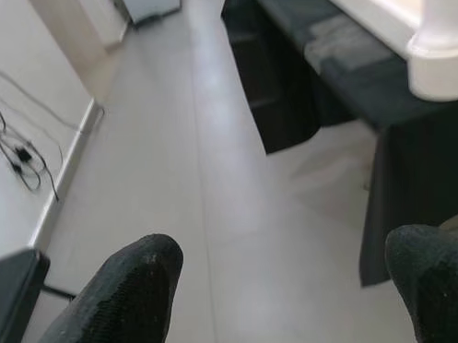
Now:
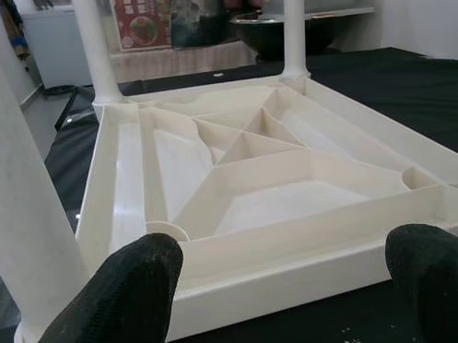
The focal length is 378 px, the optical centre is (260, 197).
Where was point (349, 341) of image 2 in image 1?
out of view
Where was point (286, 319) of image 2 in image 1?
out of view
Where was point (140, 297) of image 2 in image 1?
on the gripper
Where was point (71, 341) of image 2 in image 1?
on the gripper
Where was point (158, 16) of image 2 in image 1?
out of view
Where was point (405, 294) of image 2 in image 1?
on the gripper
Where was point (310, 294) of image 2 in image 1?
out of view
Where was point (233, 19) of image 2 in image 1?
out of view
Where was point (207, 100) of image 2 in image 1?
out of view
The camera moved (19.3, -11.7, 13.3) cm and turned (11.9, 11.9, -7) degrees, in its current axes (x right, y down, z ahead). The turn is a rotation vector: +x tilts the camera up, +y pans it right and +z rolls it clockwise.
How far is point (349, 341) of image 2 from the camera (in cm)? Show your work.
In image 1: out of view, so can't triangulate
Depth by eye ≈ 22.2 cm
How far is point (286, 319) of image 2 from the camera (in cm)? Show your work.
In image 1: out of view, so can't triangulate
Depth by eye ≈ 23.8 cm
